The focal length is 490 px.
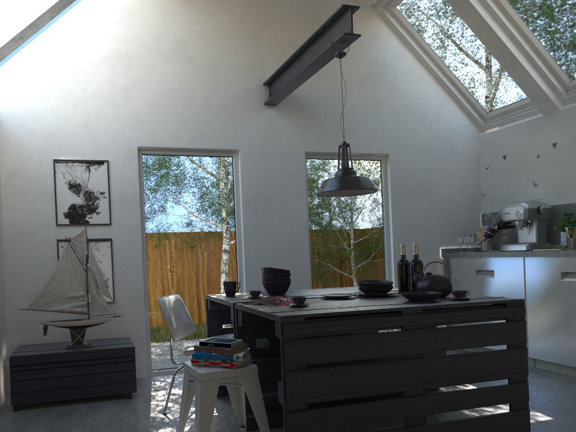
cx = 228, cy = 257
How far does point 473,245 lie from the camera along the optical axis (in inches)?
218

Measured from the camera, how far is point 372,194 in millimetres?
5271

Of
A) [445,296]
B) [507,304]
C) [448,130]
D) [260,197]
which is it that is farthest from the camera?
[448,130]

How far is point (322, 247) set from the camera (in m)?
5.11

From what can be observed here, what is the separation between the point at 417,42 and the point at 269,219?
8.40 feet

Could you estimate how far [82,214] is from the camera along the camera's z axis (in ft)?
14.4

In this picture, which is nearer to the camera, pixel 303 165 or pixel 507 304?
pixel 507 304

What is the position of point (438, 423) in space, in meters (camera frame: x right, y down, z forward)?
(1.12, 0.89, 2.64)

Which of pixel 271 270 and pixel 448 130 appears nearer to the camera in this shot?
pixel 271 270

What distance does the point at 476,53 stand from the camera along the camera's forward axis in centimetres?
494

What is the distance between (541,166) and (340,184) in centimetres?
276

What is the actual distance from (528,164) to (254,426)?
3987 mm

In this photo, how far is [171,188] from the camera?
4.69 metres

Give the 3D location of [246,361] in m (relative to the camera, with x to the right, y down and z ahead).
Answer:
(0.10, 0.57, 2.70)

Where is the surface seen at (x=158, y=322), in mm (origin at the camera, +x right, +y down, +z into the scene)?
(-657, 605, 4649)

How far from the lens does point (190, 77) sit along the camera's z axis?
466 cm

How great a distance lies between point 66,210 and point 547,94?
4.55 m

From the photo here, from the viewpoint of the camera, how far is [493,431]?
2735 millimetres

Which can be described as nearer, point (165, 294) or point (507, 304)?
point (507, 304)

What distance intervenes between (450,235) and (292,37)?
2723 mm

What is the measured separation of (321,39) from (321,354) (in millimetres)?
2557

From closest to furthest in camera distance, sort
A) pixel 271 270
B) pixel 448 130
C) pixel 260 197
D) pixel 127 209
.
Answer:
pixel 271 270, pixel 127 209, pixel 260 197, pixel 448 130

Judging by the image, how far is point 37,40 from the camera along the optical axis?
14.1 ft
